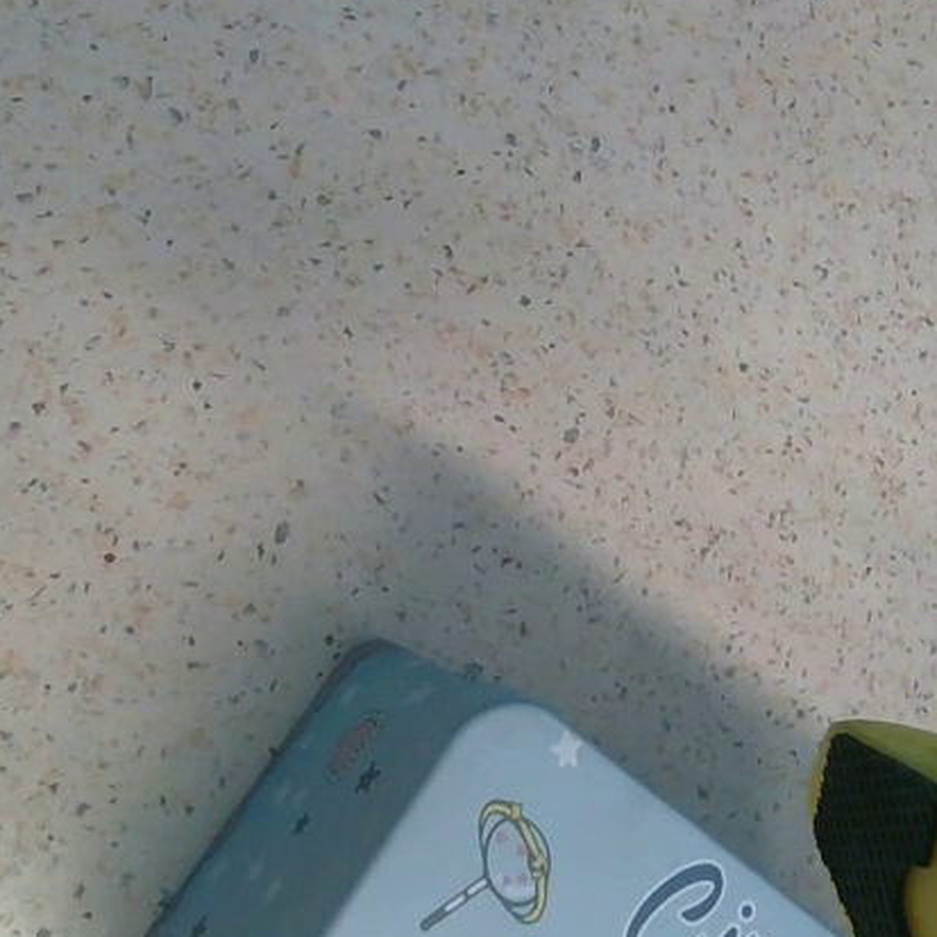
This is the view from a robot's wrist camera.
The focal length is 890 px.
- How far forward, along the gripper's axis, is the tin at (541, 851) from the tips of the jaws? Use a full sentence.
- The remaining forward travel before the fingers are even with the tin at (541, 851) is 0.037 m.
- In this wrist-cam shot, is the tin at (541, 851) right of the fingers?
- Yes.
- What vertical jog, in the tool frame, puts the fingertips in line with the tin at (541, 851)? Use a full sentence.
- In end-effector coordinates, the vertical delta from the gripper's pointing axis to the tin at (541, 851) is 0.062 m down.
